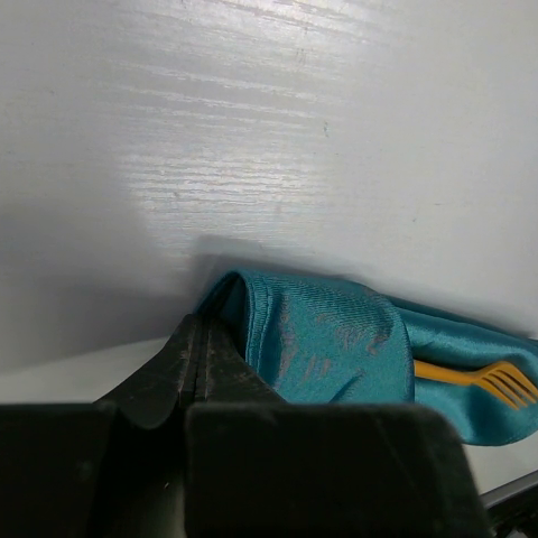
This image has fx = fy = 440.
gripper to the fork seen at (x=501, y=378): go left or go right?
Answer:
right
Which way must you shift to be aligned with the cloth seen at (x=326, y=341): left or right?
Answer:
right
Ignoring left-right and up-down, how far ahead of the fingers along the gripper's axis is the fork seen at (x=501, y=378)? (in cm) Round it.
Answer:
approx. 2 centimetres
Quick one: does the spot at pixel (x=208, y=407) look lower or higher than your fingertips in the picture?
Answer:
lower
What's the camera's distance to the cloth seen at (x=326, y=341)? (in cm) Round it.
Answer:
approx. 16 centimetres
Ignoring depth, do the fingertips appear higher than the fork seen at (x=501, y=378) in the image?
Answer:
yes
